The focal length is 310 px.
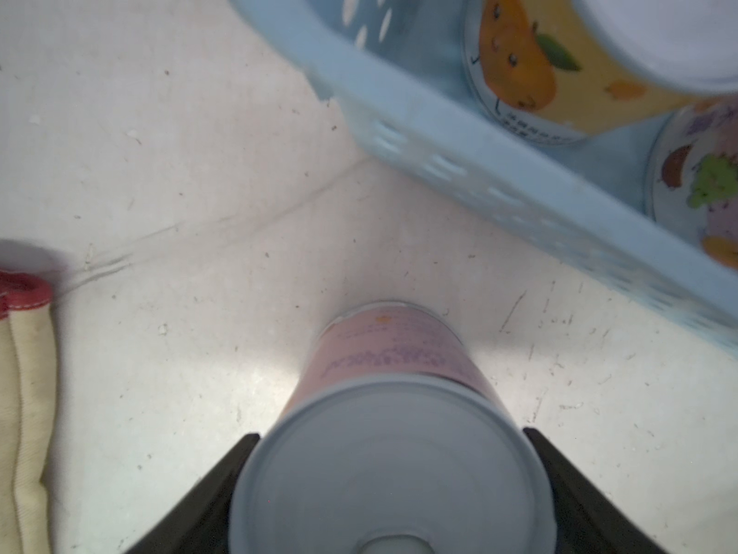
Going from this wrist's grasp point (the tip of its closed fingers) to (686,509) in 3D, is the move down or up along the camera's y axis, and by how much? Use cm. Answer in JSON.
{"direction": "down", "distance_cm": 5.6}

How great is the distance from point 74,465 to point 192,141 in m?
0.14

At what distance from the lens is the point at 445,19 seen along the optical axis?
0.11 m

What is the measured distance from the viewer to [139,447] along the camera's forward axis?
5.44 inches

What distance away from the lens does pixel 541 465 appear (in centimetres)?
7.3

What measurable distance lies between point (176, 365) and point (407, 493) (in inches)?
4.19

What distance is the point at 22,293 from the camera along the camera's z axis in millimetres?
114

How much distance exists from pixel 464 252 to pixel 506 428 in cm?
6.9

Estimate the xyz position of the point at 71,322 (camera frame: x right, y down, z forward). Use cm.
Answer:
(-11.6, 1.6, 13.0)

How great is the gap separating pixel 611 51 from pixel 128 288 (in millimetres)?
166

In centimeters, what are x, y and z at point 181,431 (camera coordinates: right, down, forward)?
(-7.8, 6.1, 13.7)

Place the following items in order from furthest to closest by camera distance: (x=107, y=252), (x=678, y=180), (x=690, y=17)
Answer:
(x=107, y=252), (x=678, y=180), (x=690, y=17)

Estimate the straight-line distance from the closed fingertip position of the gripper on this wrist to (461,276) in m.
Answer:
0.07

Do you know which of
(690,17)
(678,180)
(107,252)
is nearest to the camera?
(690,17)

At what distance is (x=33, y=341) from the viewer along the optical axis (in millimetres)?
119

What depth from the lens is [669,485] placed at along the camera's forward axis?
0.460 feet

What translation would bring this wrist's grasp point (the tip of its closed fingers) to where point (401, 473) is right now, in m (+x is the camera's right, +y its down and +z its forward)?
(0.001, -0.006, -0.023)

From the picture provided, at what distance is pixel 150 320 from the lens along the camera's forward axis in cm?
13.0

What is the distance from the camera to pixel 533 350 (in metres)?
0.13

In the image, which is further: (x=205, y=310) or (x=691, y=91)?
(x=205, y=310)

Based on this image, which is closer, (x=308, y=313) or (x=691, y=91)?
(x=691, y=91)

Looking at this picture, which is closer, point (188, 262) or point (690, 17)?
point (690, 17)

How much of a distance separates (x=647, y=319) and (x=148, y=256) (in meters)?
0.21

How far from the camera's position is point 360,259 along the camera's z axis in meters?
0.13

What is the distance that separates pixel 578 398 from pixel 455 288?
0.243ft

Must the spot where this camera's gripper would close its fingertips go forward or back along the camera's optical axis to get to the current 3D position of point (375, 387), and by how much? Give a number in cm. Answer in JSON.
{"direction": "back", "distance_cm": 2.6}

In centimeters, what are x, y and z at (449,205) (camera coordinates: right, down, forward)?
(3.3, -2.7, 12.2)
